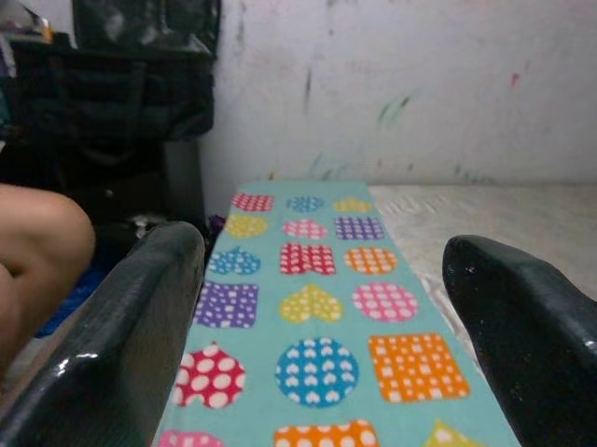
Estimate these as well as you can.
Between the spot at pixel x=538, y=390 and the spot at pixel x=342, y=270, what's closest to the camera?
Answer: Should be the spot at pixel x=538, y=390.
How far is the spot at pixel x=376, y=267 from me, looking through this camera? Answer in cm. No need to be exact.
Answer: The spot at pixel x=376, y=267 sits about 87 centimetres away.
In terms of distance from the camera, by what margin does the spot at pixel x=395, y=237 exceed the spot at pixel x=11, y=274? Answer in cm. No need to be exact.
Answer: The spot at pixel x=395, y=237 is farther by 39 centimetres.
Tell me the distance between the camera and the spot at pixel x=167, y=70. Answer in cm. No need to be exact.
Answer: About 90 centimetres from the camera.
